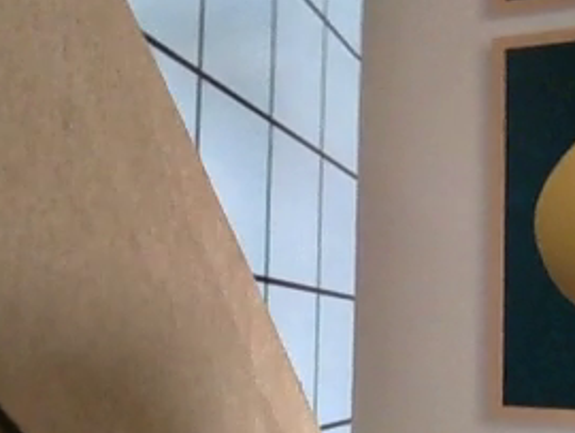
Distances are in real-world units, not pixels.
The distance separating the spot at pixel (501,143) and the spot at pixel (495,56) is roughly eight centimetres.
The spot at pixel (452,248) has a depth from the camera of seventy-five centimetres.
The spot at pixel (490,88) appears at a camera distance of seventy-seven centimetres.
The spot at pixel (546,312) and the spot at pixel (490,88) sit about twenty centimetres from each other.
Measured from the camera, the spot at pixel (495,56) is seventy-seven centimetres away.
